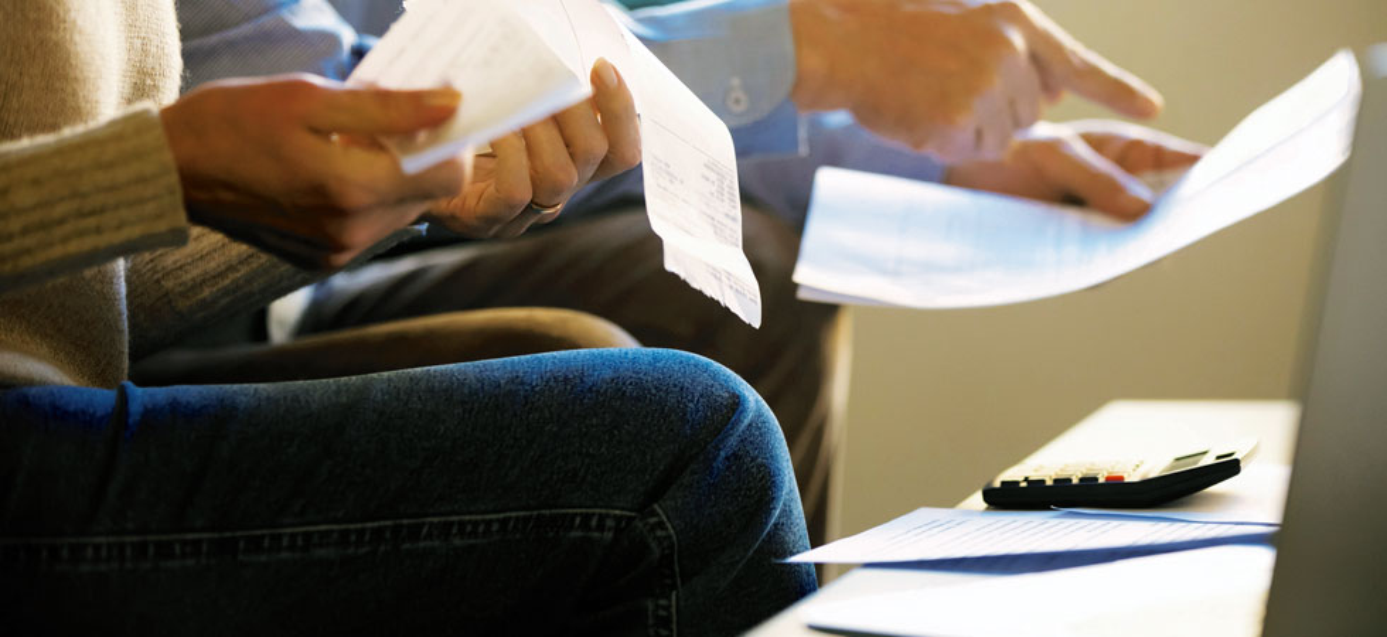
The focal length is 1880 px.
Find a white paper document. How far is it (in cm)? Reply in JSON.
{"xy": [1062, 238], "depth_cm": 101.2}
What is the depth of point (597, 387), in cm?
72.3
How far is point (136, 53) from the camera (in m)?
0.815
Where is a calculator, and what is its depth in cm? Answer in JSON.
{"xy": [1115, 480], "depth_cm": 75.3}
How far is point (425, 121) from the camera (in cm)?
59.6
